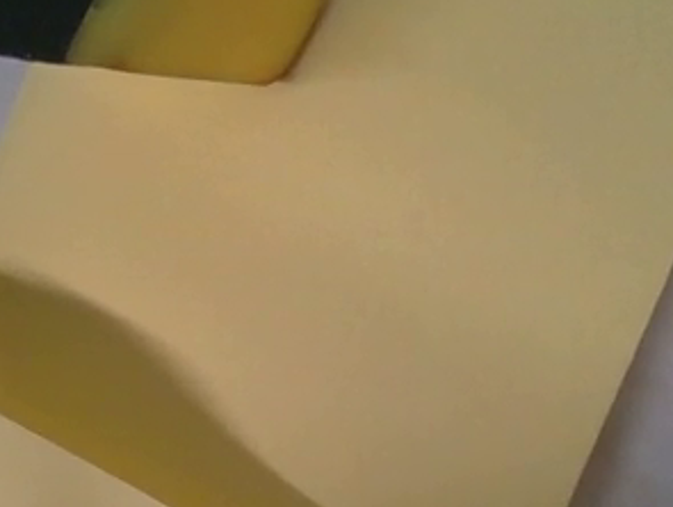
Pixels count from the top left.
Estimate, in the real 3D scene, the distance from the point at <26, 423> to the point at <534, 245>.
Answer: 67 millimetres
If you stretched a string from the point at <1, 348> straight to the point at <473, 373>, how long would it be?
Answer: 64 millimetres
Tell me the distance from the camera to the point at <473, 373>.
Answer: 100 millimetres
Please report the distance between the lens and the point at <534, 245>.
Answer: 101 millimetres
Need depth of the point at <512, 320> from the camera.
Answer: 100 millimetres
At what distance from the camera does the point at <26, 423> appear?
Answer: 114 millimetres
